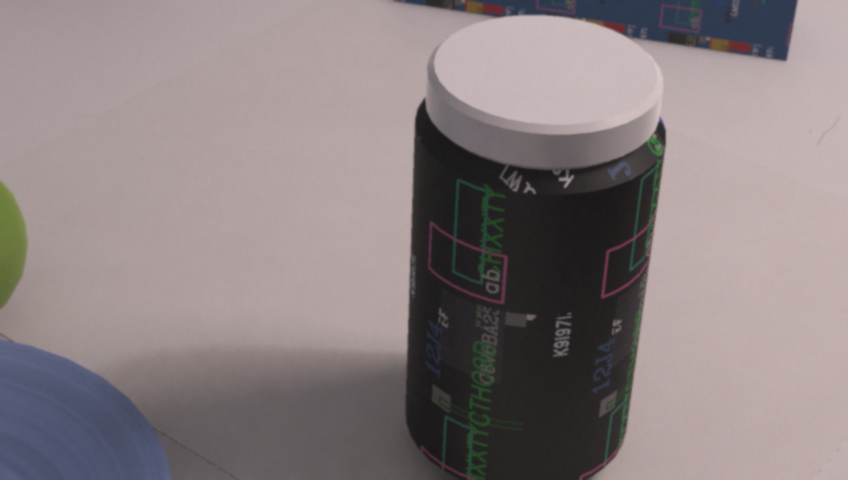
1. what is distance between point (442, 221) and the jar at (530, 246)
A) 2.5 inches
B) 1.1 inches
C) 0.5 inches
D) 5.4 inches
B)
2. Which of these is closer to the viewer: the jar at (530, 246) or point (394, 223)?
A) the jar at (530, 246)
B) point (394, 223)
A)
3. Going by depth from the camera, is point (607, 10) the nearer one relative to point (640, 372)?
A) No
B) Yes
A)
4. Tell me the distance from the camera to point (523, 434).
A) 20.2 inches
B) 84.4 inches
C) 52.4 inches
D) 32.5 inches
A)
5. How far into the scene is point (651, 301), counting from the camera?
A) 12.2 inches
B) 99.1 inches
C) 49.3 inches
D) 24.5 inches
D)
